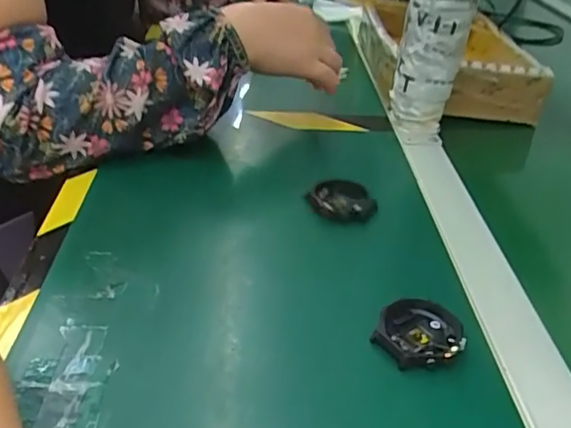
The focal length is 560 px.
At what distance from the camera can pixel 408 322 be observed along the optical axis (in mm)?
351

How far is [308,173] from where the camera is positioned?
2.025 ft

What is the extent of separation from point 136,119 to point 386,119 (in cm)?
27.6

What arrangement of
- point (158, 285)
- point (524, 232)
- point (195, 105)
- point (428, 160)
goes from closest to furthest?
point (158, 285)
point (195, 105)
point (428, 160)
point (524, 232)

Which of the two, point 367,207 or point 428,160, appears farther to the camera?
point 428,160

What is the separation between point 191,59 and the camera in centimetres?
46.9

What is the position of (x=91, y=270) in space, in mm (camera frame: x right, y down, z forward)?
(-130, 38, 376)

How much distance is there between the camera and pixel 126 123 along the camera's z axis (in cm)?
47.0

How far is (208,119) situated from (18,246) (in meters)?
0.314

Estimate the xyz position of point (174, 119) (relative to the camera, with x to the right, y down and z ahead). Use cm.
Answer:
(-9.8, -8.3, 49.5)

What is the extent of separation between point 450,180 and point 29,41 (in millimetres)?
427

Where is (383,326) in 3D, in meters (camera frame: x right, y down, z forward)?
(0.060, 0.068, 0.340)

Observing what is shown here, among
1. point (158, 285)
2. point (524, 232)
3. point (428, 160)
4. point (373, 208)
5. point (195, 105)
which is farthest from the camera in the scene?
point (524, 232)

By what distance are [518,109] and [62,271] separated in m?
0.506

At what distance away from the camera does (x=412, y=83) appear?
54.0 cm

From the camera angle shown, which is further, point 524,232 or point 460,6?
point 524,232

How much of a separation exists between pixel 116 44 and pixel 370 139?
26.6 centimetres

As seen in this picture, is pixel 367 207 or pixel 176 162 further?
pixel 176 162

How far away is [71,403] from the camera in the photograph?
0.289 m

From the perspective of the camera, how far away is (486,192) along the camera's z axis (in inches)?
26.87

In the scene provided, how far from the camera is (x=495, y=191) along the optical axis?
680 mm

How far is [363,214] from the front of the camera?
0.447 metres

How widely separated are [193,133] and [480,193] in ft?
1.223
